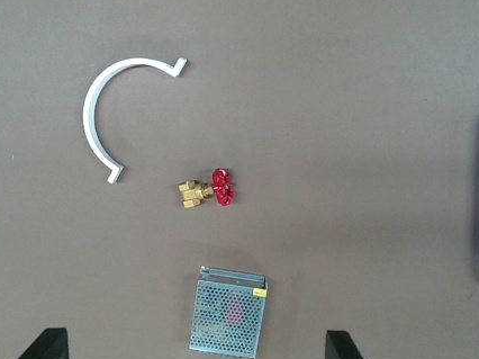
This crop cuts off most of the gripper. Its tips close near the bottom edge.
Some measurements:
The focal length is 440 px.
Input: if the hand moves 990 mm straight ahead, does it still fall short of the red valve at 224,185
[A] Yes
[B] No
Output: B
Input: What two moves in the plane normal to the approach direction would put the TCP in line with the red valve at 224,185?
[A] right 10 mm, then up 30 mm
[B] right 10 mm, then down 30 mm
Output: A
